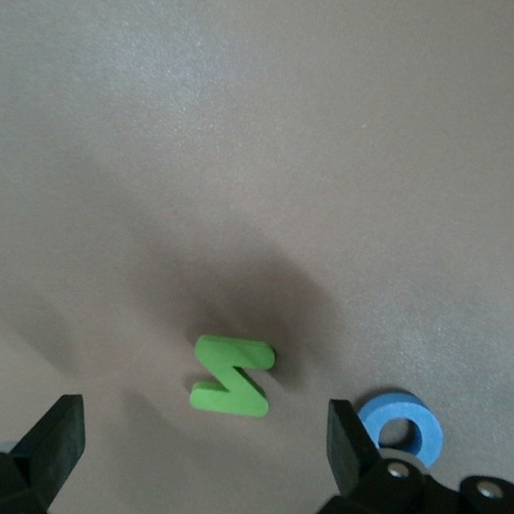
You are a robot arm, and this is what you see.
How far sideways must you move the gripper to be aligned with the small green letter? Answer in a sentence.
The left-right offset of the small green letter with respect to the end effector is 1.2 cm to the right.
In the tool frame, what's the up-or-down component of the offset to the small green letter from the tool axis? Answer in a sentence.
Viewed through the wrist-mounted camera, the small green letter is displaced vertically from the gripper's boresight by 0.8 cm up.
